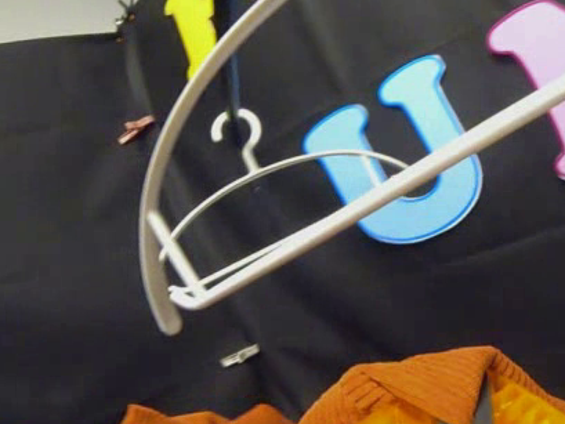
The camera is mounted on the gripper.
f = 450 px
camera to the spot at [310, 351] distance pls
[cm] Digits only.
94.4
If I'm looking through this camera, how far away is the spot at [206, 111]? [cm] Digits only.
101.7
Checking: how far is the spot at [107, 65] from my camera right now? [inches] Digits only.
46.4
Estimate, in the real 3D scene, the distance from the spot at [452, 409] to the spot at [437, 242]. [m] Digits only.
0.652
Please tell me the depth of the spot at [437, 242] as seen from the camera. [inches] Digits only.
28.2
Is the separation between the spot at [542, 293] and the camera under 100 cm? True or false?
true
